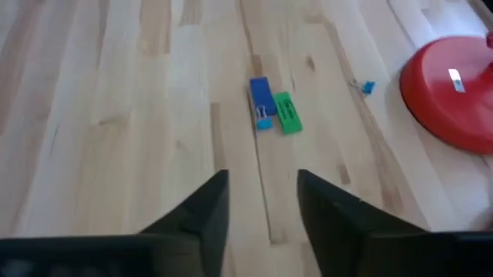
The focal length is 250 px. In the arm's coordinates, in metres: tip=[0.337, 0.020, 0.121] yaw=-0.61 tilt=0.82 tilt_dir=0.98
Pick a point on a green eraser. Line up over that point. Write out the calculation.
Green eraser: pixel (286, 111)
Spot straight below the gripper: (259, 222)
Offset right in the picture ≈ 0.032 m
Offset up in the picture ≈ 0.114 m
Picture right, in the arm's axes = (cos(yaw), sin(yaw)) = (cos(-0.61), sin(-0.61)) = (0.820, -0.573)
Picture up, in the arm's axes = (-sin(yaw), cos(yaw)) = (0.573, 0.820)
Move = offset right × picture right + offset up × picture up = 0.032 × (0.820, -0.573) + 0.114 × (0.573, 0.820) = (0.092, 0.075) m
Target = tip + move = (0.337, 0.020) + (0.092, 0.075) = (0.429, 0.095) m
Length of the move = √(0.092² + 0.075²) = 0.119 m
Already lined up (within 0.02 m)? 0.119 ≥ 0.02, so no
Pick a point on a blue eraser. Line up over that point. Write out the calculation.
Blue eraser: pixel (263, 97)
Spot straight below the gripper: (259, 222)
Offset right in the picture ≈ 0.006 m
Offset up in the picture ≈ 0.131 m
Picture right, in the arm's axes = (cos(yaw), sin(yaw)) = (cos(-0.61), sin(-0.61)) = (0.820, -0.573)
Picture up, in the arm's axes = (-sin(yaw), cos(yaw)) = (0.573, 0.820)
Move = offset right × picture right + offset up × picture up = 0.006 × (0.820, -0.573) + 0.131 × (0.573, 0.820) = (0.080, 0.104) m
Target = tip + move = (0.337, 0.020) + (0.080, 0.104) = (0.417, 0.124) m
Length of the move = √(0.080² + 0.104²) = 0.131 m
Already lined up (within 0.02 m)? 0.131 ≥ 0.02, so no
